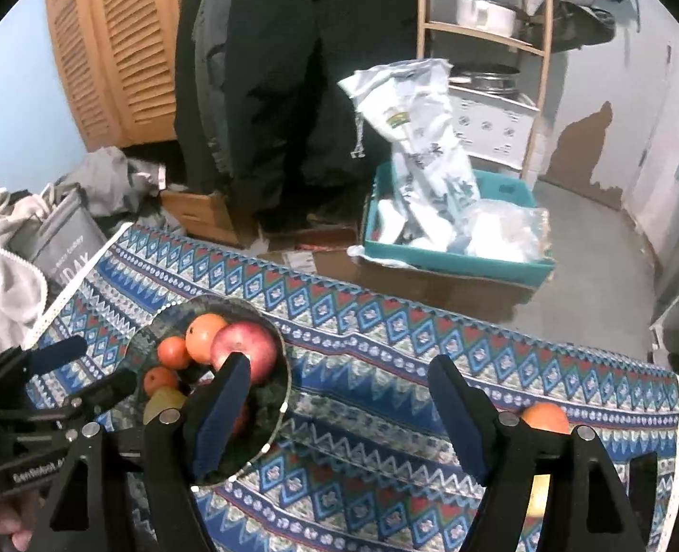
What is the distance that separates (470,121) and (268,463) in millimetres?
716

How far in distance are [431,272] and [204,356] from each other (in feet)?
1.217

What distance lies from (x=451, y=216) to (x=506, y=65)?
63.4 cm

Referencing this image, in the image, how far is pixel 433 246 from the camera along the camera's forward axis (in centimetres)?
50.2

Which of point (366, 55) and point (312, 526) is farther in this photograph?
point (366, 55)

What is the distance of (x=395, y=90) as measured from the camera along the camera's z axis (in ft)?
1.332

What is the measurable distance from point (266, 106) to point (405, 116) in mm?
237

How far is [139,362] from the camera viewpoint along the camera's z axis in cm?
32.3

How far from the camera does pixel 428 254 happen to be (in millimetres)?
461

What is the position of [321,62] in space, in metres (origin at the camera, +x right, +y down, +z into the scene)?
(-0.032, -0.383, 0.426)

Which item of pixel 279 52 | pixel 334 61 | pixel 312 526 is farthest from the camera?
pixel 334 61

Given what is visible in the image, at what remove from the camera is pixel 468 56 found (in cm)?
65.3

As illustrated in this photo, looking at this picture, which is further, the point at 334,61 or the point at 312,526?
the point at 334,61

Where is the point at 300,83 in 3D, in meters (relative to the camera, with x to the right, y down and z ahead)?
(-0.068, -0.342, 0.439)

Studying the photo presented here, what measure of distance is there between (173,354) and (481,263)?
474mm

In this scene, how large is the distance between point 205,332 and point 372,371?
0.197 metres

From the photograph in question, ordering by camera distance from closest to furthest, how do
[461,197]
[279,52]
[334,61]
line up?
[279,52] < [334,61] < [461,197]

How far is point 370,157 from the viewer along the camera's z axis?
1.810 ft

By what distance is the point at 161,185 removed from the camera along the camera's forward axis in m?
0.879

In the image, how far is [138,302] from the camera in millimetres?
412

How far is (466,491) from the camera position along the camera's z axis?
0.226 meters

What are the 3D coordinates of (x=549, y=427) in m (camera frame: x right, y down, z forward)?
(0.216, 0.154, 0.215)

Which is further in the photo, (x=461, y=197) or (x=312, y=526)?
(x=461, y=197)
